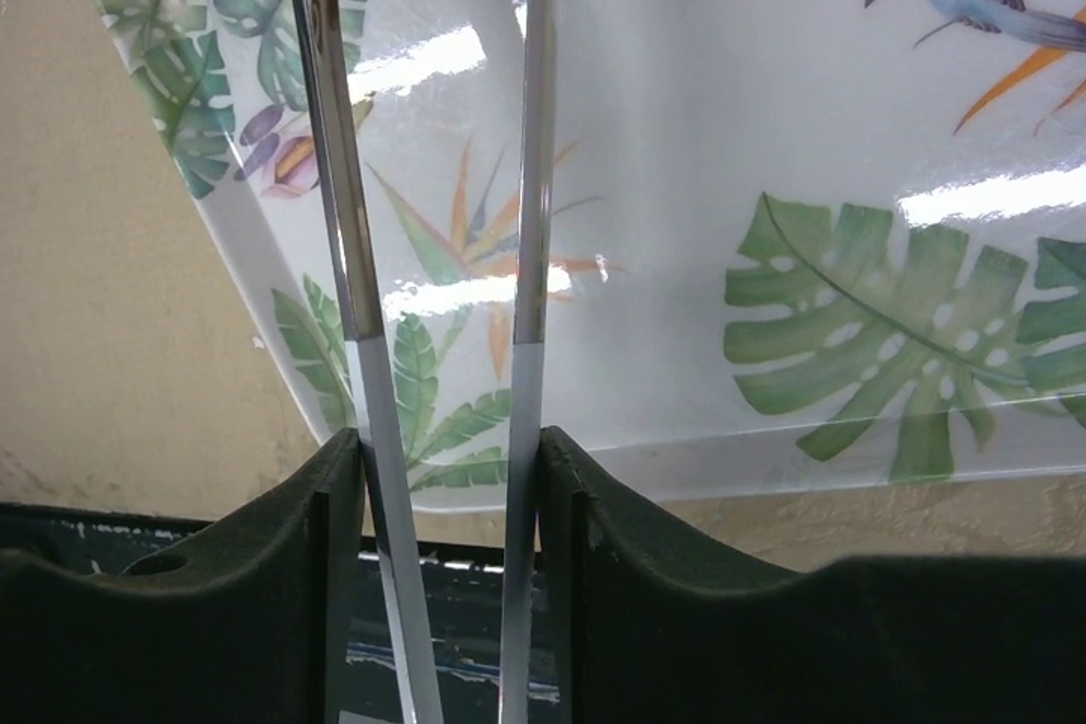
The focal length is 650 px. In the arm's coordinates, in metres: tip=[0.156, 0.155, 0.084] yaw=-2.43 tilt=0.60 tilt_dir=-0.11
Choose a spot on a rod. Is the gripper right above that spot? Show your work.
Rod: pixel (368, 385)
Spot straight below the gripper: (452, 439)
Gap right in the image ≈ -0.011 m
Gap up in the image ≈ 0.020 m
Image right, in the arm's axes = (cos(yaw), sin(yaw)) = (cos(-2.43), sin(-2.43)) = (-0.757, -0.653)
Image up, in the arm's axes = (-sin(yaw), cos(yaw)) = (0.653, -0.757)
Move = gap right · image right + gap up · image up = -0.011 · (-0.757, -0.653) + 0.020 · (0.653, -0.757) = (0.021, -0.008) m
Target = tip + move = (0.156, 0.155) + (0.021, -0.008) = (0.177, 0.147) m
Length of the move = √(0.021² + (-0.008)²) = 0.022 m
Lined up (within 0.02 m)? 0.022 ≥ 0.02, so no
